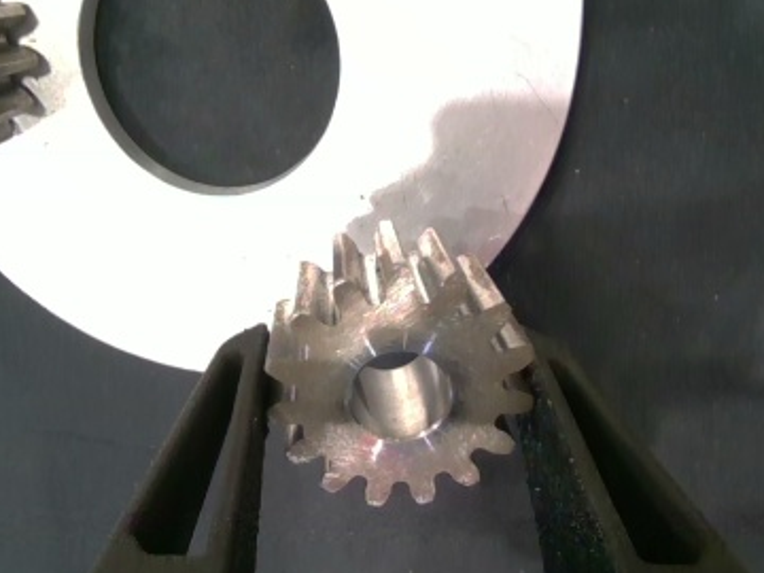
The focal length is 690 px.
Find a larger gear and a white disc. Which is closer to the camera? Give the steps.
Larger gear: pixel (400, 344), depth ≈ 10.5 cm
White disc: pixel (158, 257), depth ≈ 15.4 cm
Compare the depths: 10.5 < 15.4
Answer: larger gear
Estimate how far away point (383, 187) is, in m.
0.142
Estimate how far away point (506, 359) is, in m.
0.106
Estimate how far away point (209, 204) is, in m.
0.147
